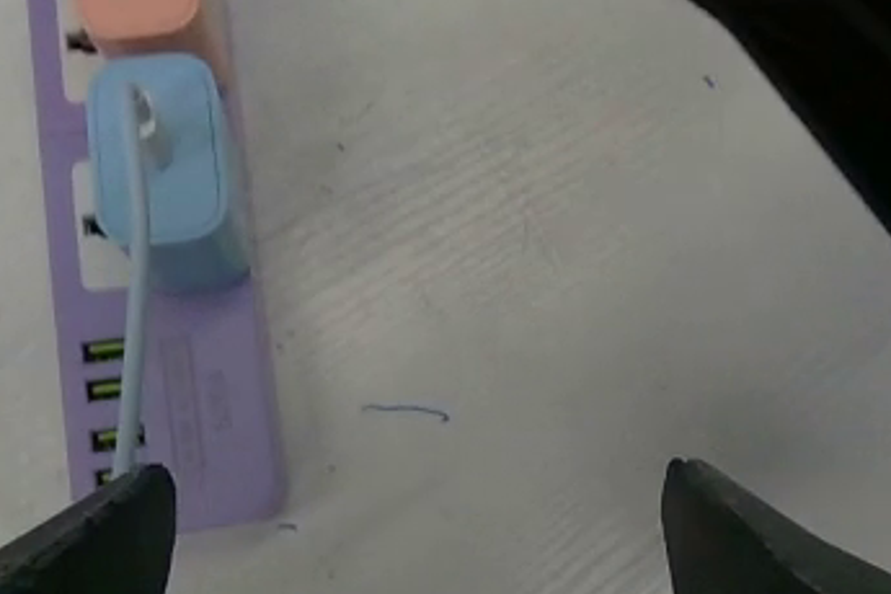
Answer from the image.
[INFO] lateral gap to the purple power strip: Left: 5.6 cm.
[INFO] the orange plug at (158, 3) lateral position vs fingertips: Left: 6.0 cm.
[INFO] the blue plug at (197, 236) sideways distance from gripper: Left: 5.0 cm.
